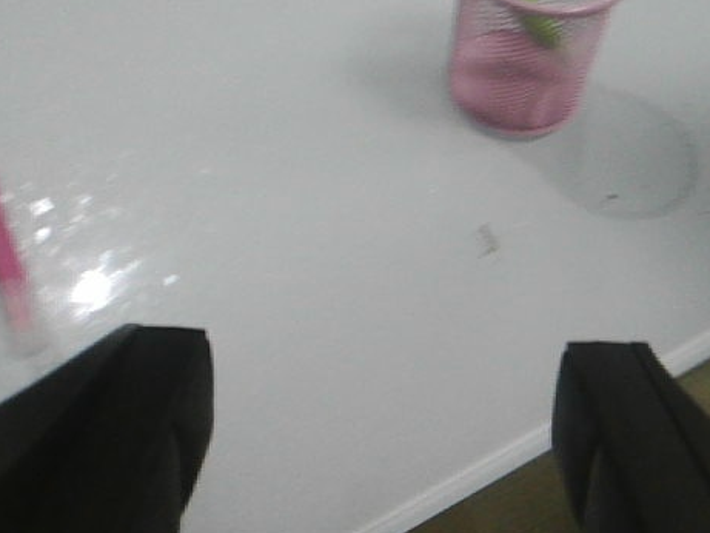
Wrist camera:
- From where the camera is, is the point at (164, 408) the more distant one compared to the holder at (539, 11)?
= No.
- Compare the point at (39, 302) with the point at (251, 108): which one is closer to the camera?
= point at (39, 302)
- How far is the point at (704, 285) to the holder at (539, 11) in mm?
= 163
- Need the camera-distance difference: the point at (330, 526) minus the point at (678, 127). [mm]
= -101
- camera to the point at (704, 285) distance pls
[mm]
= 380
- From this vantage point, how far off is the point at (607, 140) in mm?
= 422
